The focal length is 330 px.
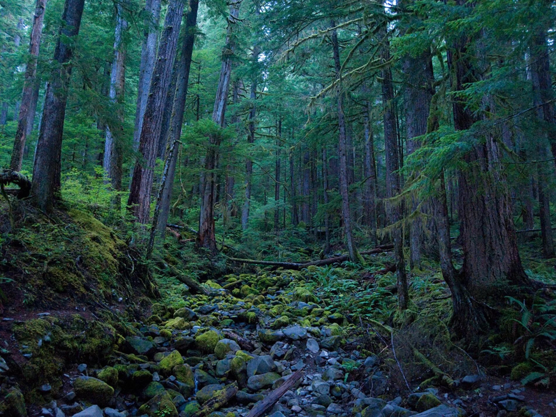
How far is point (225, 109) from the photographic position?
1534 cm

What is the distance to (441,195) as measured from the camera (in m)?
5.68

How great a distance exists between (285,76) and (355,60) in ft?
14.1

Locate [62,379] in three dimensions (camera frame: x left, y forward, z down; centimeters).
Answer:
(229, 353, 182)

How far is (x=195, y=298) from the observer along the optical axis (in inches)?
336

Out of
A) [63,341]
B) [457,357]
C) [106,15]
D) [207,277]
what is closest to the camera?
[63,341]

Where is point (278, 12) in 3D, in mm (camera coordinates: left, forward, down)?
(0, 9266, -5484)

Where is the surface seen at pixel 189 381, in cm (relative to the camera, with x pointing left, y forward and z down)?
(122, 457, 239)

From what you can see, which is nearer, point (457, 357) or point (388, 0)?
point (457, 357)

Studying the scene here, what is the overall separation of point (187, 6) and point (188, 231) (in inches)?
332

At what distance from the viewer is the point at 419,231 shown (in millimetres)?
9306

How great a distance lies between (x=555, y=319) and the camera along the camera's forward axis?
4365 mm

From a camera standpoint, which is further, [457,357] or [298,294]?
[298,294]

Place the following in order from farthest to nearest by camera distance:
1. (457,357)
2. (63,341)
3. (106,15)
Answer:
(106,15), (457,357), (63,341)

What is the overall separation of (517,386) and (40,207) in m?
7.43

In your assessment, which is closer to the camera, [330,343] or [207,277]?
[330,343]

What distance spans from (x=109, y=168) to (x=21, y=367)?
9891 mm

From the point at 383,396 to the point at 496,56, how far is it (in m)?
5.96

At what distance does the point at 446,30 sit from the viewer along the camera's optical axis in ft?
15.3

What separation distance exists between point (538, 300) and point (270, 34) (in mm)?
9304

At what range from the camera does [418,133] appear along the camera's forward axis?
939 centimetres

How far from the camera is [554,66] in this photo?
12.4 meters

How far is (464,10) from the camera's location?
14.4 feet
